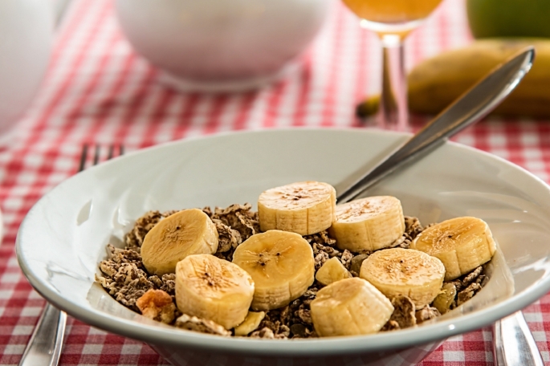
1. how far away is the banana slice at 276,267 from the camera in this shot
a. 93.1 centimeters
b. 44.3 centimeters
b.
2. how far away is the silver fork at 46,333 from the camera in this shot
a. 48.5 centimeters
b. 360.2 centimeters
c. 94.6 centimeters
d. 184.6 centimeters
a.
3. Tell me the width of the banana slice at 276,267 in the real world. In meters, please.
0.029 meters
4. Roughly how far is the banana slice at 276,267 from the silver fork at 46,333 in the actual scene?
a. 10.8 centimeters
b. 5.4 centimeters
a.
